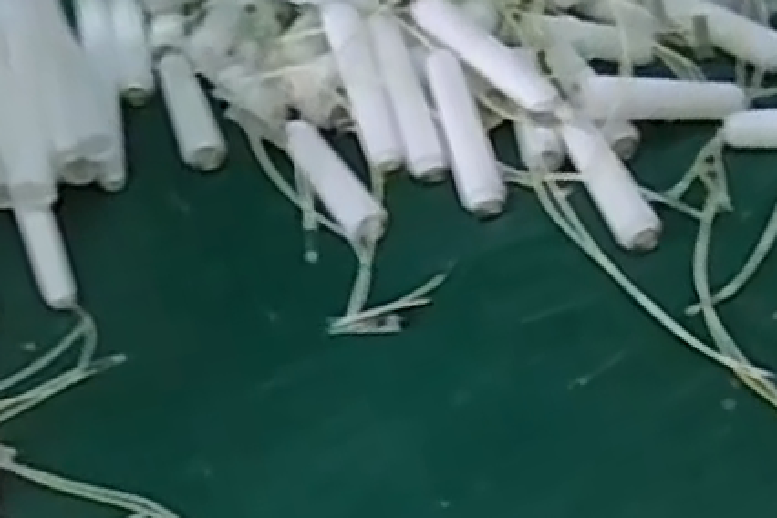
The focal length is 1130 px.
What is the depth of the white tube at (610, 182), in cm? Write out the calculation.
Edge pixels: (563, 113), (650, 249)
Actual size ≈ 7.5 cm
Size in the image = sqrt((650 - 563)^2 + (249 - 113)^2) = 161 px
Distance = focal length * actual size / size in the image = 1130 * 7.5 / 161 = 52.6 cm
